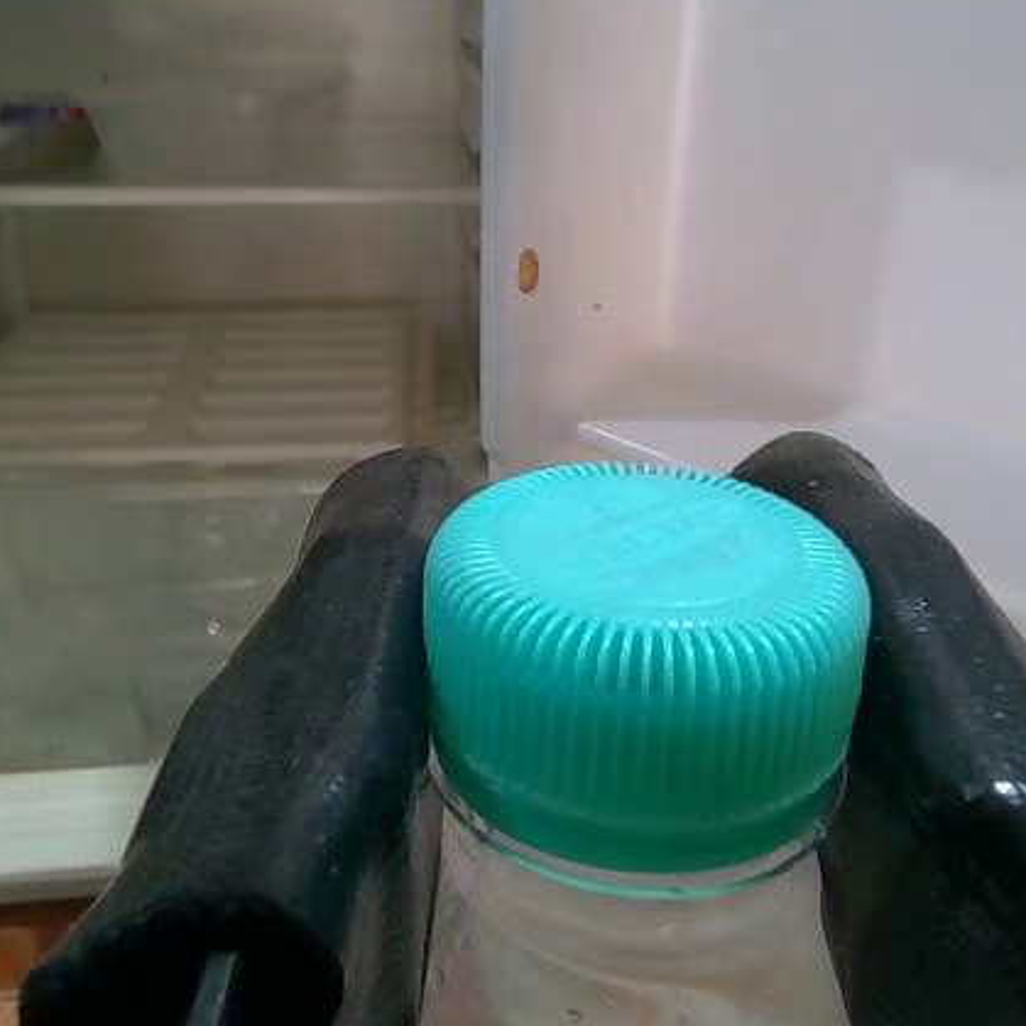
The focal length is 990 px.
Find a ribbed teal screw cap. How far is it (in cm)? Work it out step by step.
Pixel: (645, 630)
Endpoints: (429, 668), (860, 668)
Size in the image = 860 - 429 = 431 px
Real size ≈ 2.9 cm
Distance from the camera = focal length * real size / size in the image = 990 * 2.9 / 431 = 6.7 cm
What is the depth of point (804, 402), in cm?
34.7
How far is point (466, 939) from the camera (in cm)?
7.4
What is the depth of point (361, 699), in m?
0.06
